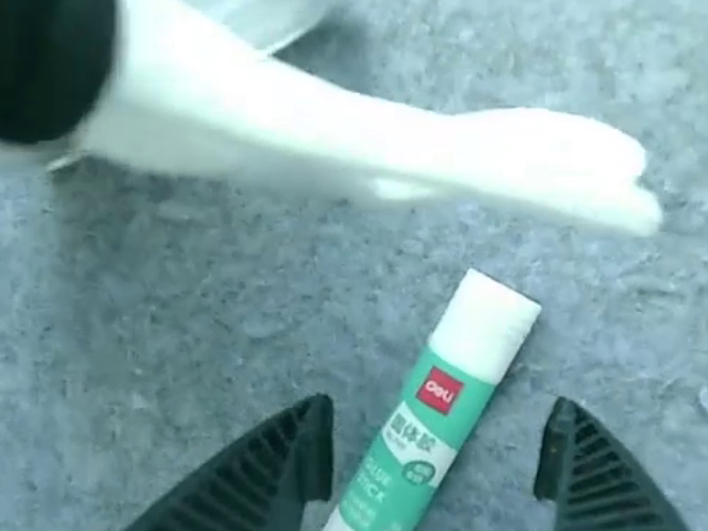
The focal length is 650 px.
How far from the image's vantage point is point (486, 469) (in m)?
0.16

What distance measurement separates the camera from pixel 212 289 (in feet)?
0.67

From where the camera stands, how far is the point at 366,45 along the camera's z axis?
19.3 cm

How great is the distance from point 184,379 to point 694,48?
0.17 m

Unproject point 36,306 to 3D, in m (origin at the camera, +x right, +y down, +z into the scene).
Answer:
(-0.111, 0.015, 0.234)

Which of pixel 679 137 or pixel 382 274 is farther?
pixel 382 274

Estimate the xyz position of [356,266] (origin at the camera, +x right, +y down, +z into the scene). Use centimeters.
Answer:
(0.1, 0.0, 18.5)

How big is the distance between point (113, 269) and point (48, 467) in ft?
0.23

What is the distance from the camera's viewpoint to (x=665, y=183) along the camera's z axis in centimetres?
15.4

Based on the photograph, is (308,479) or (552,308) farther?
(552,308)

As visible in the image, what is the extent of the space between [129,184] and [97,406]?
74mm

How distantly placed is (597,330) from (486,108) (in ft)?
0.21

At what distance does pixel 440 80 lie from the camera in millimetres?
182

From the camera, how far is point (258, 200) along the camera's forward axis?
0.661 ft

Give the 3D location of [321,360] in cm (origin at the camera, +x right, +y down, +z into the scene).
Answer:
(-0.9, 2.7, 18.6)

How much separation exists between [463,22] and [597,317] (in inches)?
3.45

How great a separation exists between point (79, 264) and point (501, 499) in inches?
6.24

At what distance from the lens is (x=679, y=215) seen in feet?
0.50

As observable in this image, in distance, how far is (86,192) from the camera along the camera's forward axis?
0.758 ft

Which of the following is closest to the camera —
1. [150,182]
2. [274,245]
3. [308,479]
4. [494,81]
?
[308,479]

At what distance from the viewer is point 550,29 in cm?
17.1

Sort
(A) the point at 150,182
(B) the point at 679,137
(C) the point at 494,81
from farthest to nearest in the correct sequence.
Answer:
(A) the point at 150,182 > (C) the point at 494,81 > (B) the point at 679,137
